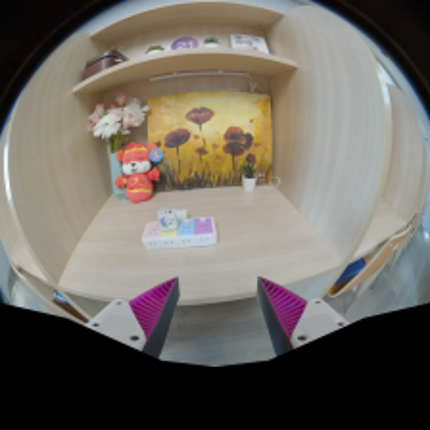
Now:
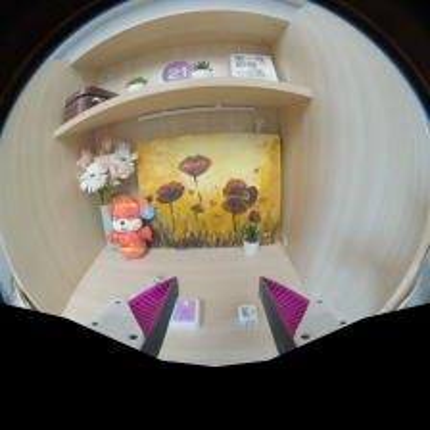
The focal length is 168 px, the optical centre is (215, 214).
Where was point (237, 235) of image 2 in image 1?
[236, 174]
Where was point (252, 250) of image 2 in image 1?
[250, 186]
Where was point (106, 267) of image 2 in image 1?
[113, 212]
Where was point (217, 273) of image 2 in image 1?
[222, 203]
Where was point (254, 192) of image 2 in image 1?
[250, 138]
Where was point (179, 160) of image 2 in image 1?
[186, 111]
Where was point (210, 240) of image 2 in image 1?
[212, 179]
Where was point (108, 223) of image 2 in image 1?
[116, 169]
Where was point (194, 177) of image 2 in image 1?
[199, 125]
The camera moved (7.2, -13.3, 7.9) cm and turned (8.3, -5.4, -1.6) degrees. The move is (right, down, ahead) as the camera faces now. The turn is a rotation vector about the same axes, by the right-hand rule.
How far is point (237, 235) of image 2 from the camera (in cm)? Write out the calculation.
In image 1: (236, 174)
Lens distortion: small
With the camera's turn undone = (236, 174) rotated by (-8.3, 5.4, 1.6) degrees = (252, 199)
Disparity in y = 199 - 235 = -36 px
Pixels from centre = 199 - 214 = -15 px
Depth = (focal length * move down - pixels from centre * move ahead) / disparity = (168 * (-13.3) - (-15) * 7.9) / (-36) = (-2234.4 - (-118.5)) / (-36) = -2115.9 / (-36) = 58.8 cm
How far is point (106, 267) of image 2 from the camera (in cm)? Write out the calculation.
In image 1: (113, 212)
Lens distortion: too large to triangulate
Depth by eye: about 50.8 cm
